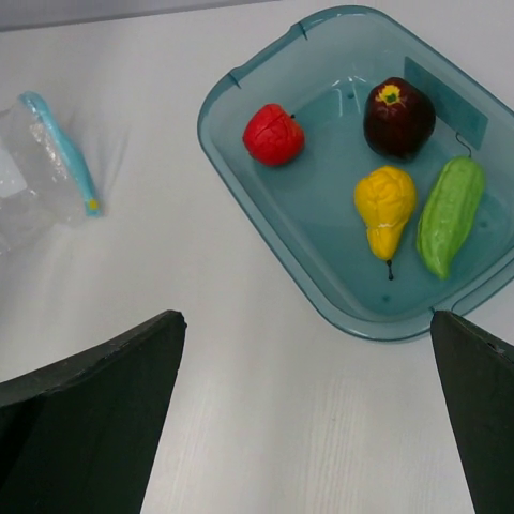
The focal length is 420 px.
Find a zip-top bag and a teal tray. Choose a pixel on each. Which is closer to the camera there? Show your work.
Zip-top bag: pixel (28, 172), depth: about 62.4 cm
Teal tray: pixel (312, 220), depth: about 48.4 cm
Comparison: 48.4 < 62.4
Closer: teal tray
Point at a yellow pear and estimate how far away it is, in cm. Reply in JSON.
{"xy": [383, 205], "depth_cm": 40.8}
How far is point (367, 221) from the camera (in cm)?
42.8
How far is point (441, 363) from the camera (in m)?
0.138
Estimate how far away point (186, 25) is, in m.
0.655
